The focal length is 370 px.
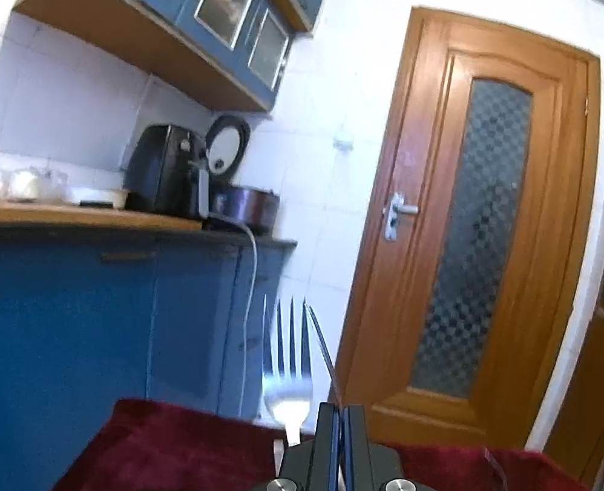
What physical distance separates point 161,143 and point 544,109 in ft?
4.513

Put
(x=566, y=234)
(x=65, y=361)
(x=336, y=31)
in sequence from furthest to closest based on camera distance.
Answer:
1. (x=336, y=31)
2. (x=566, y=234)
3. (x=65, y=361)

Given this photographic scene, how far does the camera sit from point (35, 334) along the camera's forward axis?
0.466 meters

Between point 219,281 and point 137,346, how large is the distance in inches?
13.47

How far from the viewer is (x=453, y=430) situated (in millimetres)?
1235

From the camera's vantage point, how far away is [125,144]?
1179 millimetres

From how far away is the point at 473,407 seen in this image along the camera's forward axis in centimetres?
123.2

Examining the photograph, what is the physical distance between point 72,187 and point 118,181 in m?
0.396

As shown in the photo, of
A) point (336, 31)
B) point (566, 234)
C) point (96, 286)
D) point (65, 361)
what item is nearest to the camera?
point (65, 361)

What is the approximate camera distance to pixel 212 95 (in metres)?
1.381

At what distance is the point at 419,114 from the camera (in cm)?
133.5

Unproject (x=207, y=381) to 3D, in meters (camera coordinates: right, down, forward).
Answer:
(-0.288, 0.390, 1.036)

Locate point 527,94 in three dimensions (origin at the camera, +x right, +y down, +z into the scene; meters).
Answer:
(0.861, -0.656, 1.218)

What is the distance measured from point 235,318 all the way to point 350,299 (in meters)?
0.458

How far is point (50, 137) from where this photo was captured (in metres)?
0.877

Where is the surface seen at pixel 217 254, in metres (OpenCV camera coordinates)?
(-0.226, 0.020, 0.987)

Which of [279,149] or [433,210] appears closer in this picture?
[433,210]

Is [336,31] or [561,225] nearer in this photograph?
[561,225]

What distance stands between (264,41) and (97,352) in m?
1.221

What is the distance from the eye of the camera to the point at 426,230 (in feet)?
4.307

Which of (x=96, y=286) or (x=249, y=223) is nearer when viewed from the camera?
(x=96, y=286)

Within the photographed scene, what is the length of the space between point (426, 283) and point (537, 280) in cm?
43.3

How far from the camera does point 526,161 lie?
1.216m
